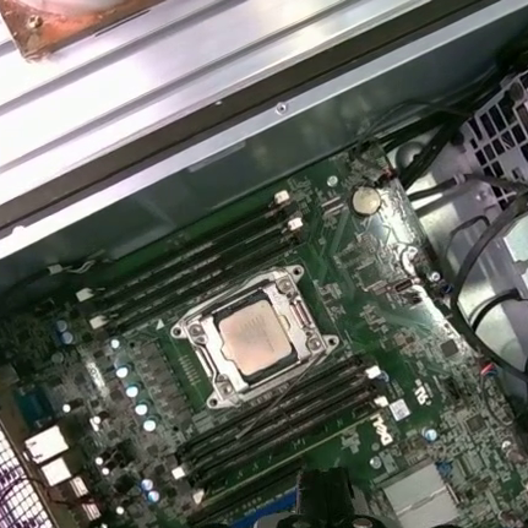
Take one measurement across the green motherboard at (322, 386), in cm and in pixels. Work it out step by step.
True span ≈ 28.3 cm
Endpoints: (91, 491), (452, 328)
Span in the image = √((452 − 91)² + (491 − 328)²) = 396 px
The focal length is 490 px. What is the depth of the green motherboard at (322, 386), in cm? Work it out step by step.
Depth = focal length × true span ÷ span in the image = 490 × 28.3 ÷ 396 = 35.0 cm
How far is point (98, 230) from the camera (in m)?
0.267
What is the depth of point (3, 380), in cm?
31.1
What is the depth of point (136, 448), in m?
0.342
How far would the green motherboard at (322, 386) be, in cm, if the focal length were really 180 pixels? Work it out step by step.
Depth = focal length × true span ÷ span in the image = 180 × 28.3 ÷ 396 = 12.9 cm
